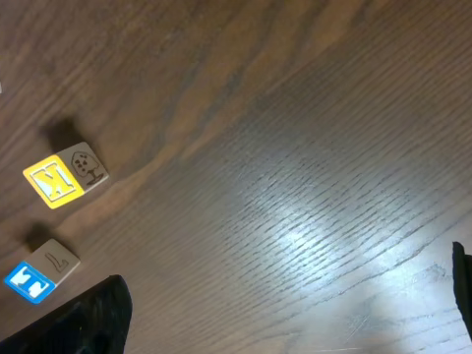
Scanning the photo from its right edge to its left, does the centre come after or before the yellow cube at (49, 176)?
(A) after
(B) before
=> (B)
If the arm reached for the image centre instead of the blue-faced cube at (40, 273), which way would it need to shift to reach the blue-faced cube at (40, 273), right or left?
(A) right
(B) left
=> (B)
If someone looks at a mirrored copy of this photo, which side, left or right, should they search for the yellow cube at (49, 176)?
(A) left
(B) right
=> (B)
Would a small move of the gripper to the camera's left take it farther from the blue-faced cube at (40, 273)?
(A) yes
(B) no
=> (B)
